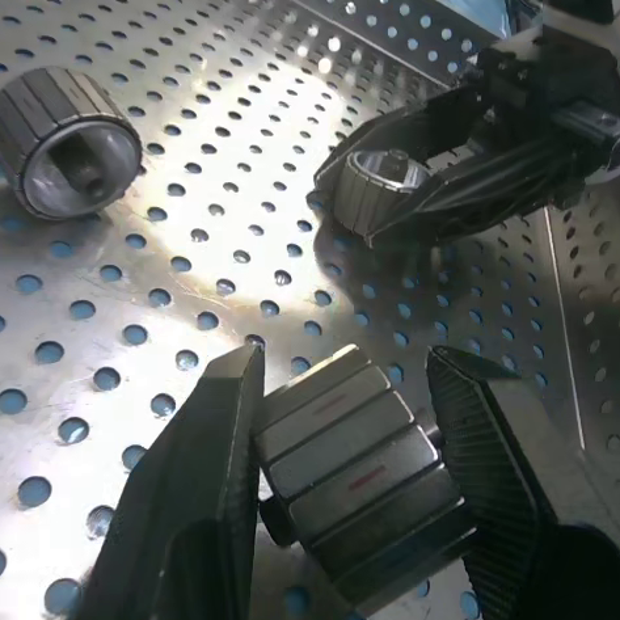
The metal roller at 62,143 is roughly 0.03 m across.
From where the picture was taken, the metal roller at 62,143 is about 0.13 m away.
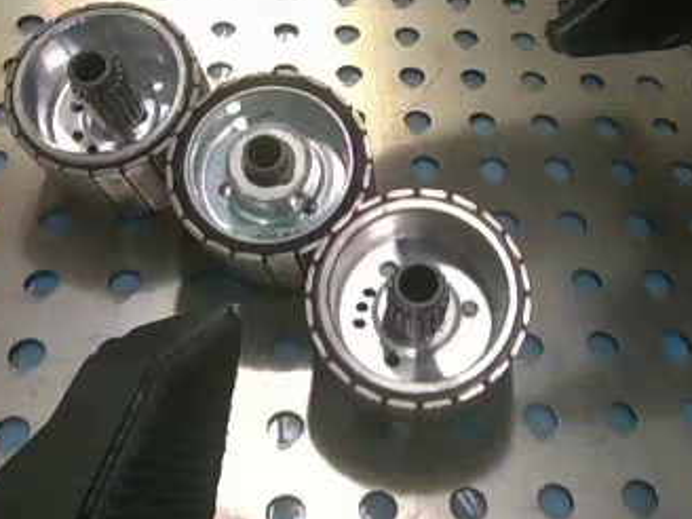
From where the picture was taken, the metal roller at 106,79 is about 0.16 m away.
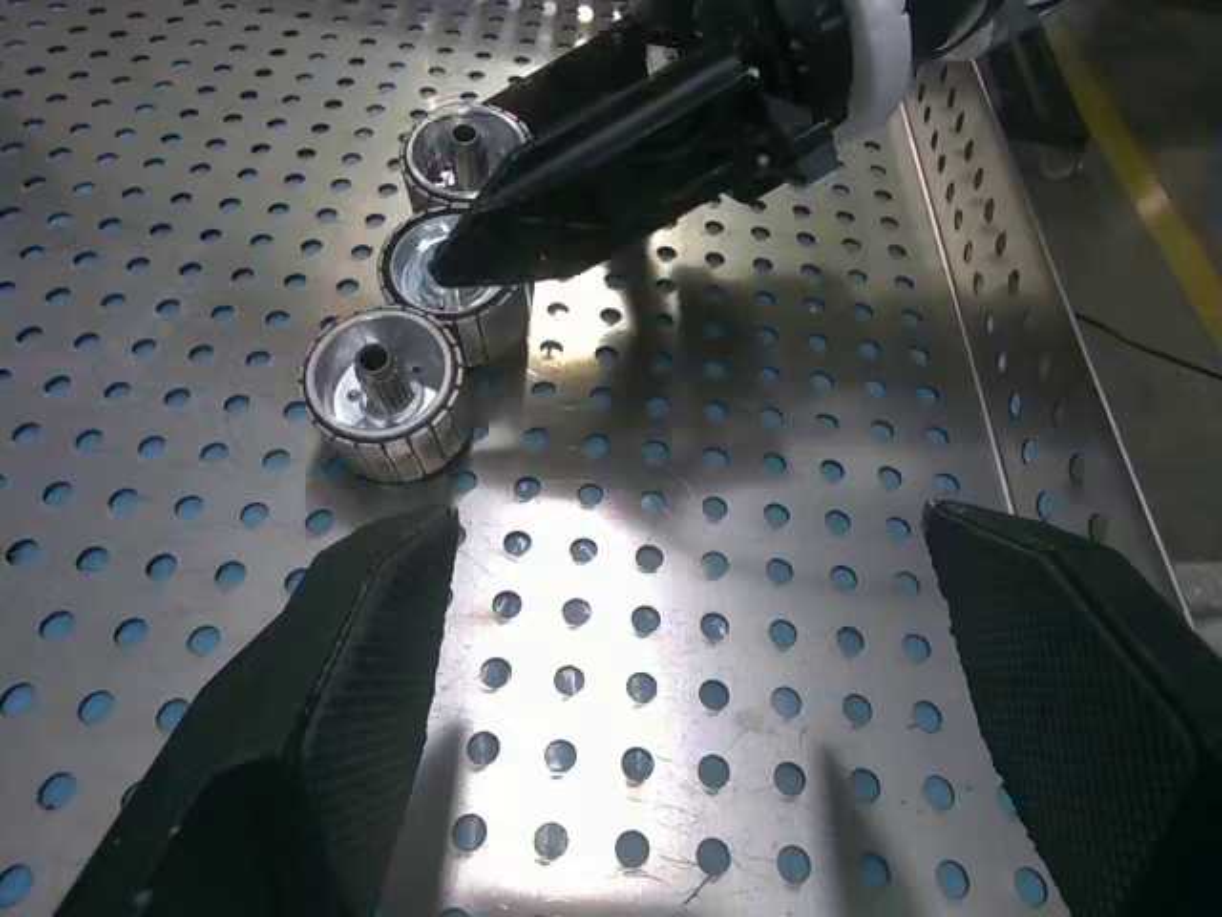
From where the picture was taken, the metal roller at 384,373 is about 0.16 m away.
